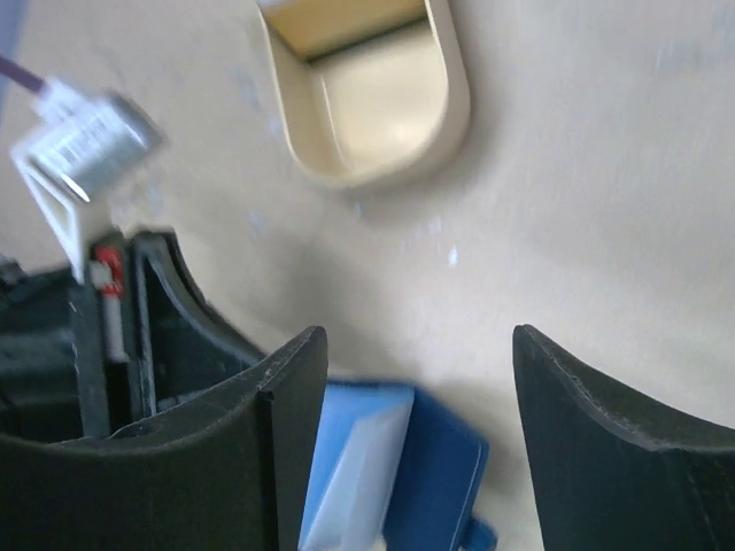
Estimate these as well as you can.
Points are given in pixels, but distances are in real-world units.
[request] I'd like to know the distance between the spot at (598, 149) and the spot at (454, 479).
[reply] 19.4 centimeters.
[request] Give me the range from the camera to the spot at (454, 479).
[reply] 27.4 centimeters.
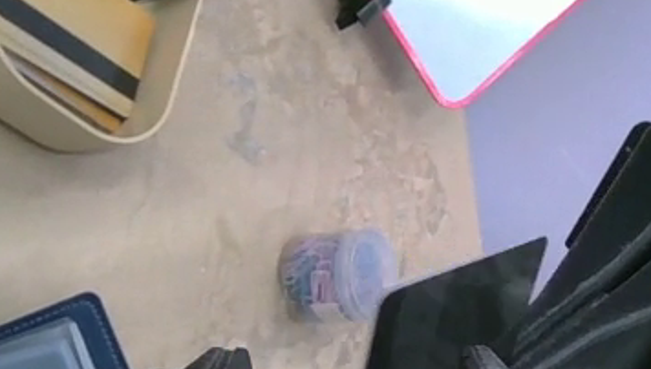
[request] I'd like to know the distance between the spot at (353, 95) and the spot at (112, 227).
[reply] 26.2 centimeters.
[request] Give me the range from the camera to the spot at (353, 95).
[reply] 60.9 centimeters.
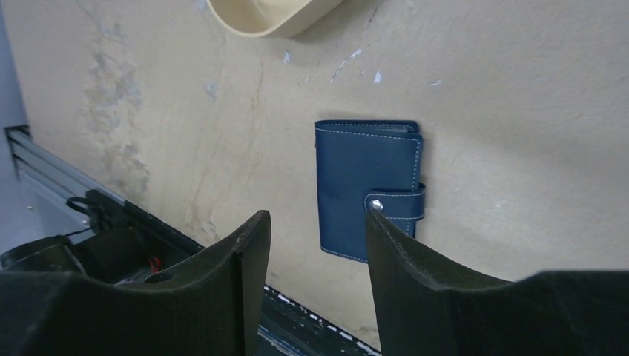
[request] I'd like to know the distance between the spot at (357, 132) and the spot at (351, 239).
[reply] 8.4 centimeters.
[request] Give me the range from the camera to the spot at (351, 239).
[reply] 24.9 centimeters.
